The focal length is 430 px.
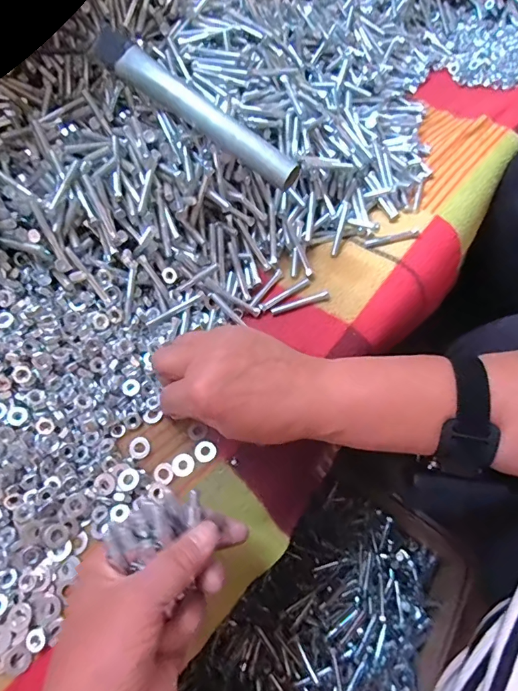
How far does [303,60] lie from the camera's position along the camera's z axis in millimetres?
514

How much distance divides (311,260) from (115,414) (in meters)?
0.237

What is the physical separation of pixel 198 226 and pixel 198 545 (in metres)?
0.275

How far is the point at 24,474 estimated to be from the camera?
1.079ft

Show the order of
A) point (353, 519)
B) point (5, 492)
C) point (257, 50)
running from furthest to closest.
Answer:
point (353, 519), point (257, 50), point (5, 492)

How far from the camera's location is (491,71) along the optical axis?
609mm

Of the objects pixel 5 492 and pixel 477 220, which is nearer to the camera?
pixel 5 492

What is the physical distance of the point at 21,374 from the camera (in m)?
0.332

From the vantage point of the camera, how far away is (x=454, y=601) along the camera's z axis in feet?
1.844

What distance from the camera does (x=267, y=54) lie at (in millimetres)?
452

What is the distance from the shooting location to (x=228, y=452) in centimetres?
34.5

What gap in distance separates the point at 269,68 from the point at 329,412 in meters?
0.372

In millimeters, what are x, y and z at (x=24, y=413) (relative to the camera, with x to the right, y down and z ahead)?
(-180, 52, 332)

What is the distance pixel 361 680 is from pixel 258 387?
0.440 meters

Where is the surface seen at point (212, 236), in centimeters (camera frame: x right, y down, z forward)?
(-4.3, -10.2, 40.5)

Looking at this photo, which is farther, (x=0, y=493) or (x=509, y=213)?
(x=509, y=213)

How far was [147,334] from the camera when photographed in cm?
37.7

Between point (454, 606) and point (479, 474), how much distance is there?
1.206 feet

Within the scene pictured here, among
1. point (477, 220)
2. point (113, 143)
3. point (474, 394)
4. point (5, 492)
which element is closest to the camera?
point (474, 394)

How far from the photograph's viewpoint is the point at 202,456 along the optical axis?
0.345 metres

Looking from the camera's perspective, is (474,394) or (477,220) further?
(477,220)

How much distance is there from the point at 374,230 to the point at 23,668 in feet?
1.500

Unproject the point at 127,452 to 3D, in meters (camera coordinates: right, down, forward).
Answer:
(-0.106, 0.086, 0.348)
